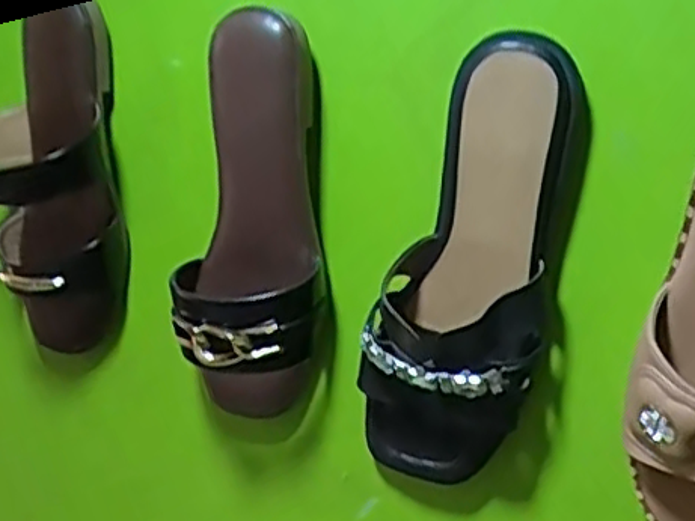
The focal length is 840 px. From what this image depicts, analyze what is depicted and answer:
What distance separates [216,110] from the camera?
45.9 cm

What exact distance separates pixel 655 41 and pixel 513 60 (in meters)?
0.07

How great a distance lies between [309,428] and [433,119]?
20.3cm

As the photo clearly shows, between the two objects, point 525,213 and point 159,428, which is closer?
point 525,213

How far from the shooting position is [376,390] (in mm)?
468

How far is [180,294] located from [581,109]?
0.24m

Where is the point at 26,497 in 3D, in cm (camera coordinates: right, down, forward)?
(-26.1, 19.3, 68.9)

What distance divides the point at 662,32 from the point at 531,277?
0.13m

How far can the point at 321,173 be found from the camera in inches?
18.84

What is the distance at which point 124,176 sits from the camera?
49.0 cm

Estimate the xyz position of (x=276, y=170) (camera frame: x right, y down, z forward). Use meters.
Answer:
(-0.040, -0.051, 0.476)

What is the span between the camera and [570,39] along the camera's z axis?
41.5cm

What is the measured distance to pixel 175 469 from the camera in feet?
1.98

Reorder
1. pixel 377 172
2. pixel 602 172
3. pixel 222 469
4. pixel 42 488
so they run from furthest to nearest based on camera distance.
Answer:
pixel 42 488
pixel 222 469
pixel 377 172
pixel 602 172

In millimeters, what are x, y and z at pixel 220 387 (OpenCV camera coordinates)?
(-77, 77, 511)

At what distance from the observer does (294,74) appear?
0.43m

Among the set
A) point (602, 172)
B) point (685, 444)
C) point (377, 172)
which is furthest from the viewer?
point (377, 172)

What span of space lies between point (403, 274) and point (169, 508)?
0.29 metres

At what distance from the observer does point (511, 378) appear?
0.44 meters

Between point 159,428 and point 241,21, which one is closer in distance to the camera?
point 241,21

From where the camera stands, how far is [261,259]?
526 mm

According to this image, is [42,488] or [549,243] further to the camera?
[42,488]

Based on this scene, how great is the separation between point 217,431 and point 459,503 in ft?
0.54
